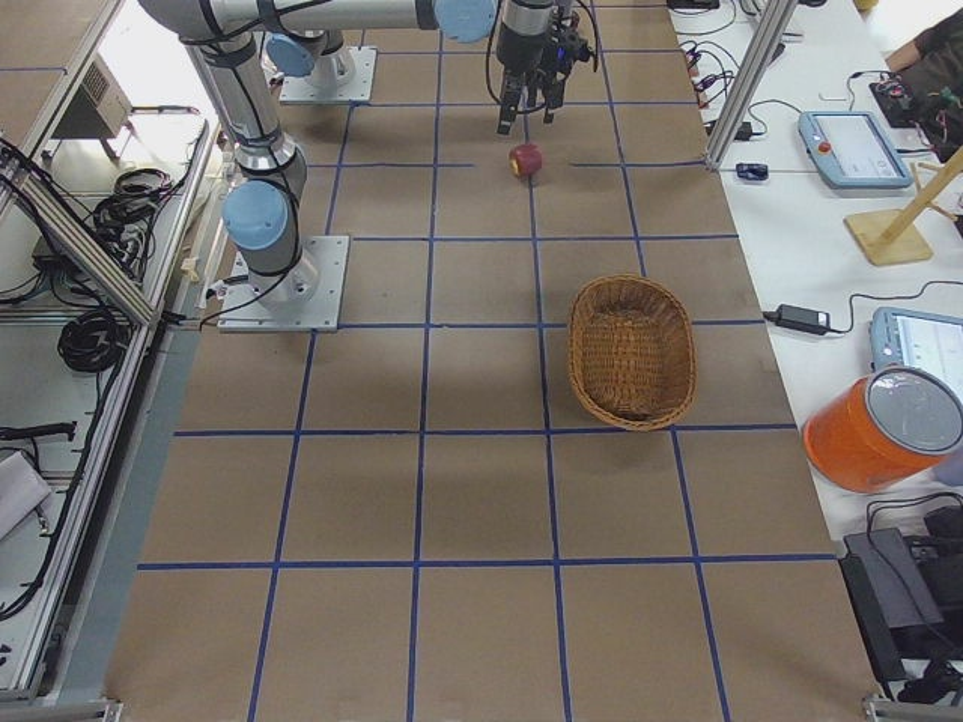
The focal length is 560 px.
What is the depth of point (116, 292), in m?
1.82
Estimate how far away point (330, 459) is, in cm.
103.9
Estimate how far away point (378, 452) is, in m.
1.05
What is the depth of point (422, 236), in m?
1.30
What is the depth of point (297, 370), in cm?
113.1
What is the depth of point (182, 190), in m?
2.30
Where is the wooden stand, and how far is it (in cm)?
(893, 236), 136.6 cm
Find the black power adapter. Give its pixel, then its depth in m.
(784, 315), 1.263 m
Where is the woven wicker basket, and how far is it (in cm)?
(632, 352), 112.6 cm
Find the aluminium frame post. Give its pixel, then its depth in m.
(772, 32), 1.101 m
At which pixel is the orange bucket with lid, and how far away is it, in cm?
(893, 427), 91.9 cm
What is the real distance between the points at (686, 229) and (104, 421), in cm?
182.9
